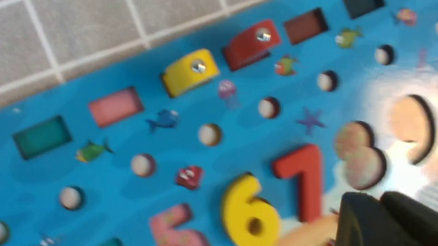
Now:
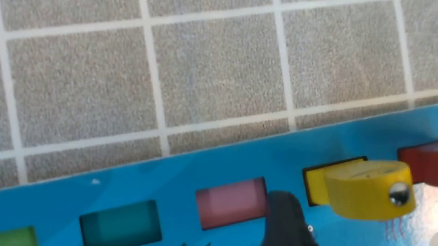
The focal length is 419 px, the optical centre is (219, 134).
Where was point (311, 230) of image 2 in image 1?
[175, 113]
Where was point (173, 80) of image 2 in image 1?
[54, 32]
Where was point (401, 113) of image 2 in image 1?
[216, 22]
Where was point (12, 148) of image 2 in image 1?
out of view
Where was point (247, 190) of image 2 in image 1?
[124, 95]
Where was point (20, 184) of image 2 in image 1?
out of view
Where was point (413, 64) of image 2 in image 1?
out of view
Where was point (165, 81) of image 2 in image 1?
[48, 34]
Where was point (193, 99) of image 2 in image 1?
[72, 43]
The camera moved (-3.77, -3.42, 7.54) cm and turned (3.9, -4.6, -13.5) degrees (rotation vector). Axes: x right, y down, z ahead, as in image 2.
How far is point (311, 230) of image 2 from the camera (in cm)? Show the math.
Same point in image 1: (175, 113)
Lens distortion: small
Corrected for the turn = (175, 113) rotated by (-3.9, 4.6, 13.5) degrees = (211, 136)
Disparity in x = 211 - 311 = -100 px
Pixels from centre = 211 - 219 = -8 px
Depth = (focal length * move right - pixels from centre * move ahead) / disparity = (419 * (-3.77) - (-8) * 7.54) / (-100) = (-1579.63 - (-60.32)) / (-100) = -1519.31 / (-100) = 15.2 cm
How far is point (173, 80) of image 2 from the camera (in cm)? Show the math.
Same point in image 1: (54, 32)
Lens distortion: small
Corrected for the turn = (54, 32) rotated by (-3.9, 4.6, 13.5) degrees = (117, 34)
Disparity in x = 117 - 173 = -56 px
Pixels from centre = 117 - 219 = -102 px
Depth = (focal length * move right - pixels from centre * move ahead) / disparity = (419 * (-3.77) - (-102) * 7.54) / (-56) = (-1579.63 - (-769.08)) / (-56) = -810.55 / (-56) = 14.5 cm
